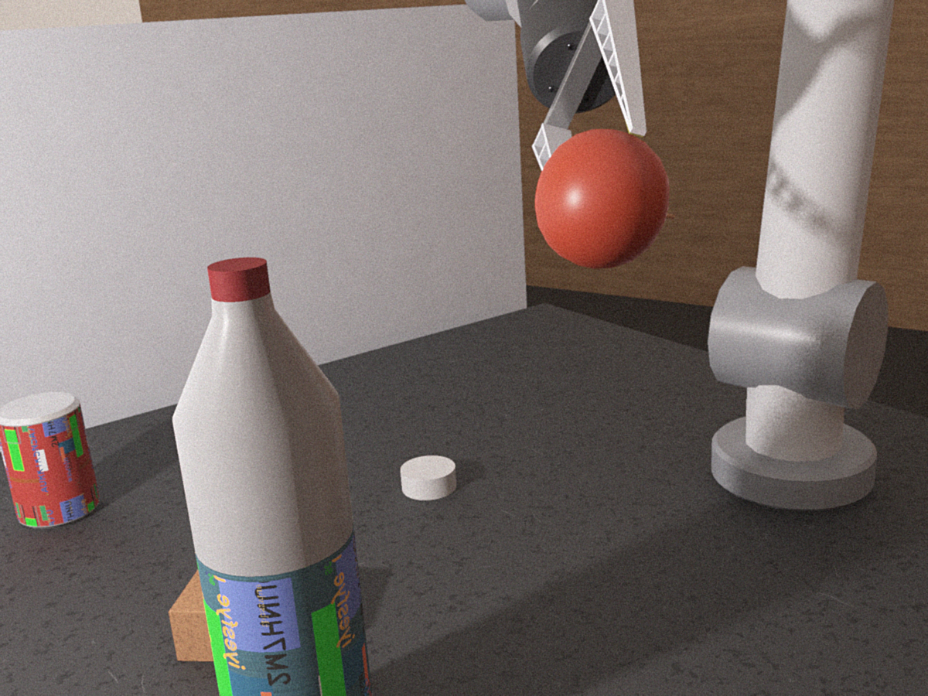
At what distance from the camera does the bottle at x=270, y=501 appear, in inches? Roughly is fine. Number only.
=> 19
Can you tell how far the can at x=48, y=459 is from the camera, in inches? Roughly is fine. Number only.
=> 34
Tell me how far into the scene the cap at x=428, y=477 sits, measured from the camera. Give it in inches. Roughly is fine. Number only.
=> 35
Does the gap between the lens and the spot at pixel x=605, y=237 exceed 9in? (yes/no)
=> yes
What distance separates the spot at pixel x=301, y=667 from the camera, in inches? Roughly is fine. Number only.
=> 21
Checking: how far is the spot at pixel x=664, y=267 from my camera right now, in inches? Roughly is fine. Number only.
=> 170
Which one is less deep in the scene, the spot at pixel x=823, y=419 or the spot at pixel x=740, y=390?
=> spot at pixel x=823, y=419
